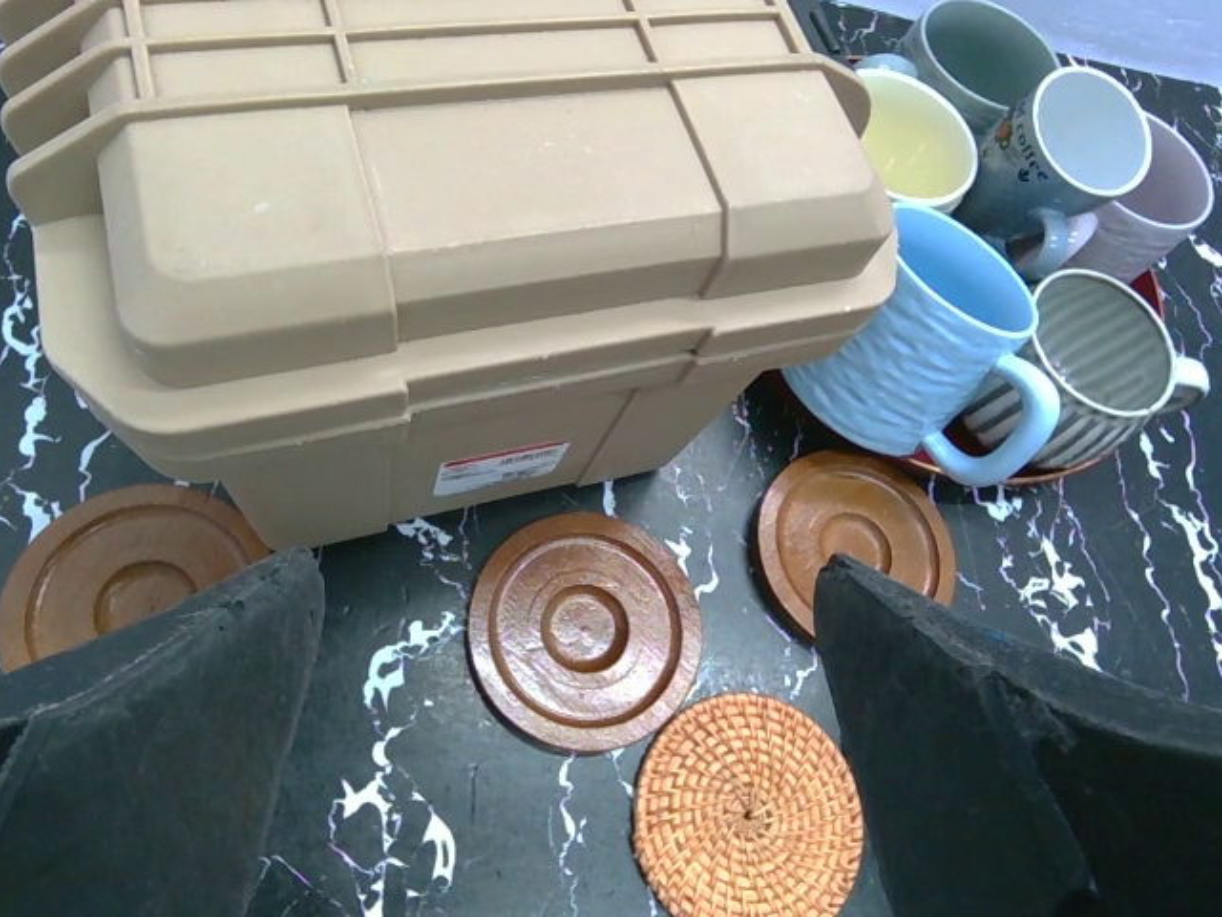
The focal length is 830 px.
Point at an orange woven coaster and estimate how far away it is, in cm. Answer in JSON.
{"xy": [747, 810], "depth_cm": 36.6}
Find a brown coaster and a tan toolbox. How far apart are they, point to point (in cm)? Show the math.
Brown coaster: at (585, 612), depth ≈ 38.6 cm
Tan toolbox: at (443, 234), depth ≈ 19.7 cm
Difference across the image ≈ 12.8 cm
Depth difference = 38.6 − 19.7 = 18.9 cm
Total distance = √(difference across the image² + depth difference²) = √(12.8² + 18.9²) = 22.8 cm
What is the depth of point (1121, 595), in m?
0.45
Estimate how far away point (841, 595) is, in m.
0.13
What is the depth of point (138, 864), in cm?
8.8
